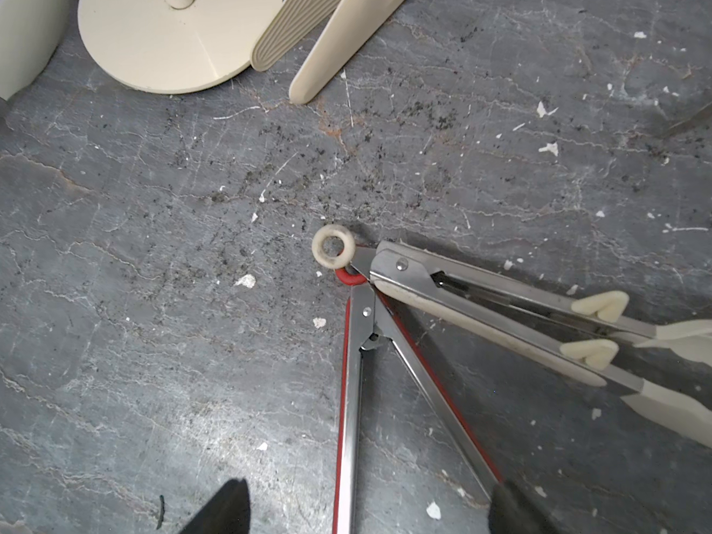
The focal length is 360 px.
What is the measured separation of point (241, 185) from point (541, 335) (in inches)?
7.64

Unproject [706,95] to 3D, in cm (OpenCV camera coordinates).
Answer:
(20.6, -9.3, 20.7)

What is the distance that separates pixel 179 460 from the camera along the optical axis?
8.16 inches

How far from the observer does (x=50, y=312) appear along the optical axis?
24.1cm

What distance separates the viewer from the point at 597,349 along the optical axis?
14.9 centimetres

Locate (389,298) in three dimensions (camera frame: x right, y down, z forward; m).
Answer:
(0.019, 0.017, 0.202)

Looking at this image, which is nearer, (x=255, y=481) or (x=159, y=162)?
(x=255, y=481)

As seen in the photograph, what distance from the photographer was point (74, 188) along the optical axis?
259mm

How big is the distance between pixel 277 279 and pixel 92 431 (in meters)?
0.138

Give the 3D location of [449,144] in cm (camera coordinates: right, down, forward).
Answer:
(5.8, -7.0, 22.5)

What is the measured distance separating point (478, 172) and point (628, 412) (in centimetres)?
14.7

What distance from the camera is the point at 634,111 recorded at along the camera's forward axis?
0.212 metres

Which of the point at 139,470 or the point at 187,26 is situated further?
the point at 187,26

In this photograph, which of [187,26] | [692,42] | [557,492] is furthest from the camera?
[187,26]

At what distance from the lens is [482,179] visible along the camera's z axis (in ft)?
0.712

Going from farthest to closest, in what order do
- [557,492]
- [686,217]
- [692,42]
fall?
[692,42], [686,217], [557,492]

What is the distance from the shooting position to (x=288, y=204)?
0.232 metres

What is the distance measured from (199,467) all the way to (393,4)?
29.1 centimetres

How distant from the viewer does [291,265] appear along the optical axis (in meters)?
0.223

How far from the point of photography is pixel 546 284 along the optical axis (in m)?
0.198

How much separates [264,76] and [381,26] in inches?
3.32

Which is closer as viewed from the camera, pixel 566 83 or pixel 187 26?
pixel 566 83

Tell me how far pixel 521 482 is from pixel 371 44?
263 millimetres
